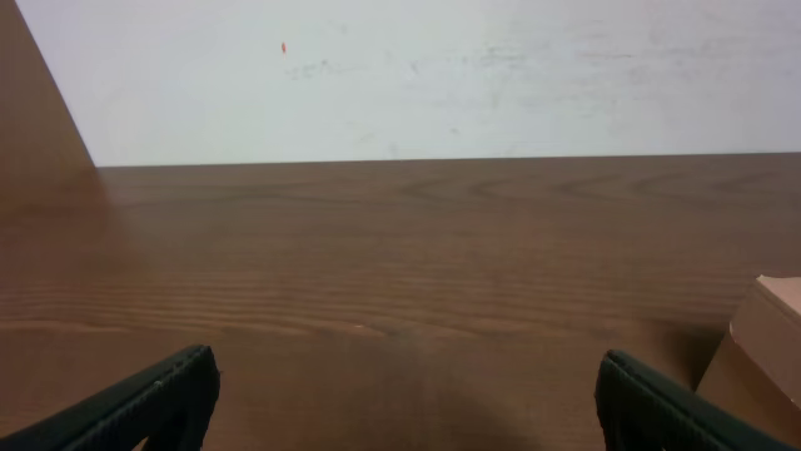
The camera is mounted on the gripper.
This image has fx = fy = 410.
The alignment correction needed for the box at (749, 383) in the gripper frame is 0.191 m right and 0.104 m down.
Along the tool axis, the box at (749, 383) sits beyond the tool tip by 0.092 m.
